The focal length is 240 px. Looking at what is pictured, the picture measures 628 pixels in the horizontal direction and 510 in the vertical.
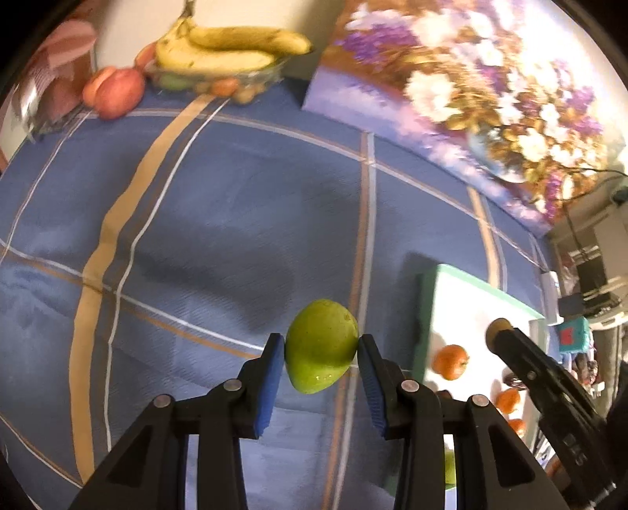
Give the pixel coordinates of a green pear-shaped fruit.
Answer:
(322,345)

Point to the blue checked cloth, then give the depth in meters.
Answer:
[196,235], 0.174 meters

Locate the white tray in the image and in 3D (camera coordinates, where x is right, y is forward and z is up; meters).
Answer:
[426, 314], at (0.097, 0.198, -0.035)

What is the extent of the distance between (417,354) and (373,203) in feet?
0.504

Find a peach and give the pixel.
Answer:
(118, 92)

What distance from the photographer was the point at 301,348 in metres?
0.114

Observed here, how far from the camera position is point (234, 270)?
17.6cm

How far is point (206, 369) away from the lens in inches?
5.87

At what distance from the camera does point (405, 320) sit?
0.687 feet

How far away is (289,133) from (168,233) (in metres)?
0.169

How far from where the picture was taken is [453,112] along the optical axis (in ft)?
0.753

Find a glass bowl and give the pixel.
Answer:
[255,81]

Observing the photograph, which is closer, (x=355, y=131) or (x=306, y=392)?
(x=306, y=392)

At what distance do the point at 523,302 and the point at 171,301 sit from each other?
0.468m

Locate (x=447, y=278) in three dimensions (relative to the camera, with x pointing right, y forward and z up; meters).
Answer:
(0.134, 0.223, -0.003)

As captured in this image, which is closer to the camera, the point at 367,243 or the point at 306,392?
the point at 306,392

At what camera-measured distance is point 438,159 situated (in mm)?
299

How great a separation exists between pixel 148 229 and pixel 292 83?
299 millimetres

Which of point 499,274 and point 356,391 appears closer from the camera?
point 356,391

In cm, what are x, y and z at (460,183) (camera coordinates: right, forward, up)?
(23.0, 31.7, 14.8)

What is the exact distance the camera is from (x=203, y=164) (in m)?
0.193

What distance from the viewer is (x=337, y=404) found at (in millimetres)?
169
